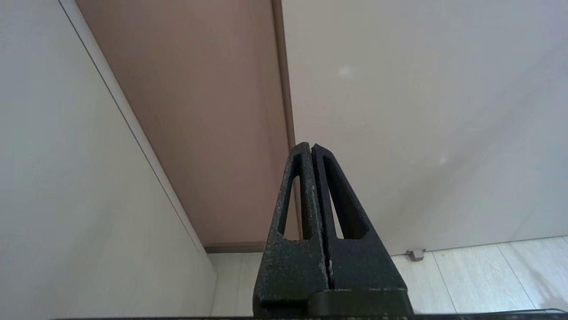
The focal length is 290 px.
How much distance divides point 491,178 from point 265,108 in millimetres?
526

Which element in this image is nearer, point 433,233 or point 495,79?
point 495,79

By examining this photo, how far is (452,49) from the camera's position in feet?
1.46

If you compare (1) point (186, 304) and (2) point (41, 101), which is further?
(1) point (186, 304)

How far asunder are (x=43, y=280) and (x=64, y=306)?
49 mm

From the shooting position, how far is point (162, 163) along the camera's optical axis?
700 millimetres

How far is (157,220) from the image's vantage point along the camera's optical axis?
22.47 inches

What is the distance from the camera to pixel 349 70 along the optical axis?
1.523 ft

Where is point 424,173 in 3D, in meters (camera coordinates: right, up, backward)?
(0.304, -0.020, -0.622)

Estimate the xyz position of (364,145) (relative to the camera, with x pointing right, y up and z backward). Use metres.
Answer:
(0.158, 0.036, -0.568)

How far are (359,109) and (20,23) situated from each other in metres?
0.47

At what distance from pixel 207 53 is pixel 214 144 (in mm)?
210

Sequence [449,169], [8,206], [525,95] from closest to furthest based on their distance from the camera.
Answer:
1. [8,206]
2. [525,95]
3. [449,169]

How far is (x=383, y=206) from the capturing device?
2.275ft

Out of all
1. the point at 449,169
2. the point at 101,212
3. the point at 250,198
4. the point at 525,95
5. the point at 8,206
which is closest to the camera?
the point at 8,206

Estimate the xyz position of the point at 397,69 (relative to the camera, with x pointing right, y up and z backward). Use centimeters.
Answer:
(18.4, 15.3, -46.5)

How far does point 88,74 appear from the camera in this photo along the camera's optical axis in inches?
16.13

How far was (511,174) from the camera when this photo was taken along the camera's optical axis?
0.63 metres

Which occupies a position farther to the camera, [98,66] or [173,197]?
[173,197]

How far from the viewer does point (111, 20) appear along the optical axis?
485 millimetres

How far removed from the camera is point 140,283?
503mm

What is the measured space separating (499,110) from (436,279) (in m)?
0.49

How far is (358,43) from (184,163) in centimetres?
47.8
